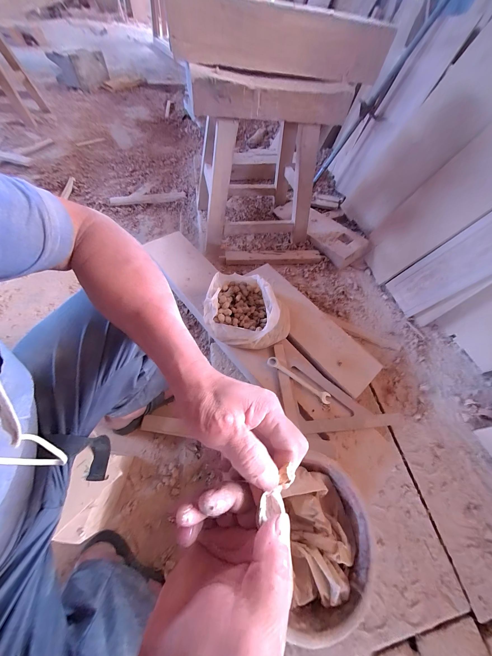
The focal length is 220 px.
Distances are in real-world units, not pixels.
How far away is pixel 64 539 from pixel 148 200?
55.49 inches

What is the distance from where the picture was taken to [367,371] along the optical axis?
60.7cm

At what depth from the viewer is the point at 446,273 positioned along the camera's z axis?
0.74m

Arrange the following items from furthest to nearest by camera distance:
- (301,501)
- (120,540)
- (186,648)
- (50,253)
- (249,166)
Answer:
(249,166) > (120,540) > (301,501) > (50,253) > (186,648)

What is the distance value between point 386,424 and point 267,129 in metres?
2.26

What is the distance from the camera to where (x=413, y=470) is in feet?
1.89

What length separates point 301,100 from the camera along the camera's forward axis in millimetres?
604

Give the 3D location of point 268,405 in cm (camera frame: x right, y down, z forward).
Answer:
(2.0, 6.8, 19.4)

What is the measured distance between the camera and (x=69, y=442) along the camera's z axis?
0.34 metres

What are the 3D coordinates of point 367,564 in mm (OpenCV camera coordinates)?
(192, 373, 348)

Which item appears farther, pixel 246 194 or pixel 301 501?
pixel 246 194

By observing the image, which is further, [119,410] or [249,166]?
[249,166]

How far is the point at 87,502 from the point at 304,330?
0.65 meters

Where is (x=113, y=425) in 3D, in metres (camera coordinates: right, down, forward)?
(-0.360, 0.265, 0.598)

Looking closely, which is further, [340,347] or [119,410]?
[340,347]

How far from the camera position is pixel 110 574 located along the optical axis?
0.41 metres

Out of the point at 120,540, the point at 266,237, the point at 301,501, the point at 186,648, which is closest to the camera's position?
the point at 186,648

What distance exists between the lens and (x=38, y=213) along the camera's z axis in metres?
0.21

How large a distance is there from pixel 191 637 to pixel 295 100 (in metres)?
0.96

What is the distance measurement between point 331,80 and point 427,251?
1.996 feet

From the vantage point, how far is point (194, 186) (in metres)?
1.29

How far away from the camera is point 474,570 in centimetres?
48.6

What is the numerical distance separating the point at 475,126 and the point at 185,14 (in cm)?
86.0
